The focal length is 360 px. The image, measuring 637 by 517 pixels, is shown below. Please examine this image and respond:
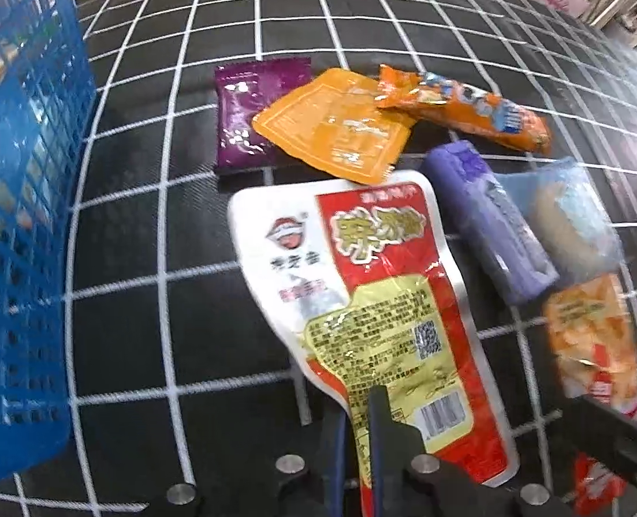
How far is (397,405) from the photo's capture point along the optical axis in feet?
0.37

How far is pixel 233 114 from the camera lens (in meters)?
0.16

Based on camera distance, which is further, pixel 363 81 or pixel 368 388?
pixel 363 81

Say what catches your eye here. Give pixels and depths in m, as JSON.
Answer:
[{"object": "long orange pack", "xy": [466, 107], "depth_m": 0.160}, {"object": "flat orange pouch", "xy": [333, 127], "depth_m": 0.155}, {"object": "black grid cloth", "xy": [148, 260], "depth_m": 0.141}, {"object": "violet bar", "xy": [488, 220], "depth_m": 0.135}, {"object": "purple packet", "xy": [254, 105], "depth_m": 0.163}]

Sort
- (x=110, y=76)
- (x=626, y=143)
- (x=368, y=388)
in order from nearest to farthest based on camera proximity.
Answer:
(x=368, y=388) → (x=110, y=76) → (x=626, y=143)

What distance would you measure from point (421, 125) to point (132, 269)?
6.31 inches

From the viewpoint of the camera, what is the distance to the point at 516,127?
0.16 metres

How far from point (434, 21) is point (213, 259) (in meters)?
0.25

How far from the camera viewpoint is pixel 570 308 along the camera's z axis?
0.09 m

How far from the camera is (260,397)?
4.86 inches

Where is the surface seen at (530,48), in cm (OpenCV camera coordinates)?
(18.2, -20.0, 23.7)

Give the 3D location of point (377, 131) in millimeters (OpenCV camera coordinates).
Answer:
(26, -59, 155)

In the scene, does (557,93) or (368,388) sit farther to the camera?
(557,93)

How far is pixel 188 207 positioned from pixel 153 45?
15.2cm

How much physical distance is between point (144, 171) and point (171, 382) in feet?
0.33

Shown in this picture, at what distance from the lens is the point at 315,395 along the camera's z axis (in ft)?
0.41

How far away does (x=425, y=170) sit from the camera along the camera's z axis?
14.9cm

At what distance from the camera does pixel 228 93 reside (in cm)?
16.4
